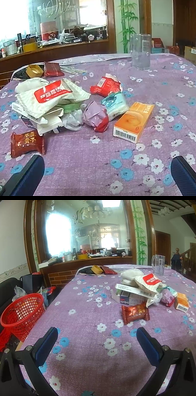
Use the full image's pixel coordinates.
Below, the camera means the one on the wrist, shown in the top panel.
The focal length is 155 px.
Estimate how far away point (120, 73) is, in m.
0.589
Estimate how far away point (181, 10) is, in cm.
352.6
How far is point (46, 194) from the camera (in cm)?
18.0
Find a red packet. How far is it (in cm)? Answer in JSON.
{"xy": [105, 88], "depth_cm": 45.8}
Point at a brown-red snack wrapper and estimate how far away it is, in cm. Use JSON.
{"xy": [27, 141], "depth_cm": 24.1}
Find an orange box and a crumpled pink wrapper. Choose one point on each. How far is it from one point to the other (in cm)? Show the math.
Orange box: at (133, 121), depth: about 28.0 cm
Crumpled pink wrapper: at (96, 115), depth: about 28.1 cm
Difference across the image: about 6.8 cm
Depth difference = 28.1 - 28.0 = 0.1 cm
Total distance = sqrt(difference across the image^2 + depth difference^2) = sqrt(6.8^2 + 0.1^2) = 6.8 cm
